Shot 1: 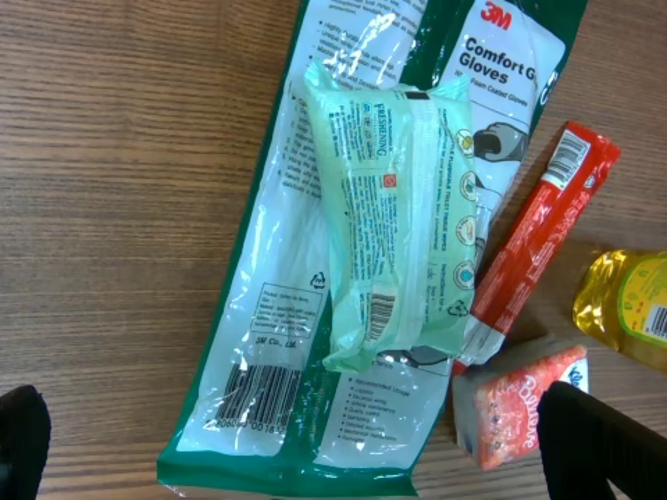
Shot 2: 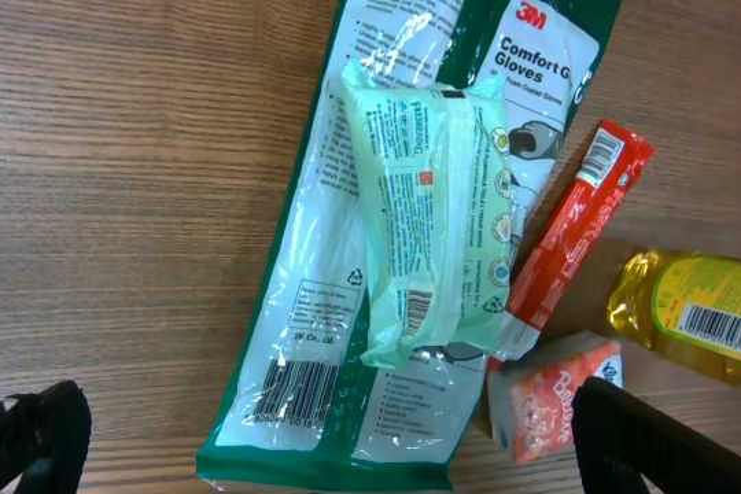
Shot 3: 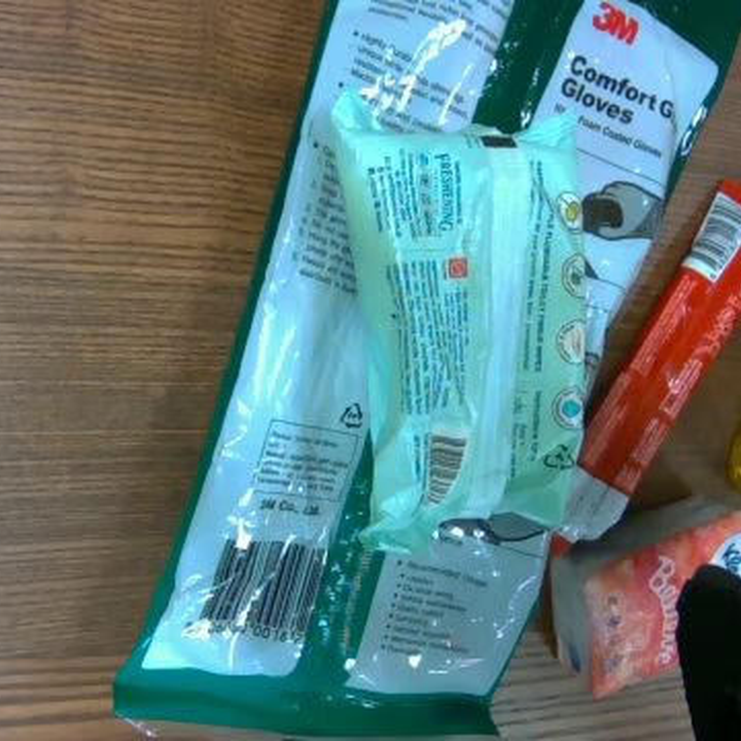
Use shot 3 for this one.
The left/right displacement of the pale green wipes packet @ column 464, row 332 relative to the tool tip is 1.4 inches to the right.
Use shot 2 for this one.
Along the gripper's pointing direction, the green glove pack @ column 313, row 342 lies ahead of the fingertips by 3.7 inches.
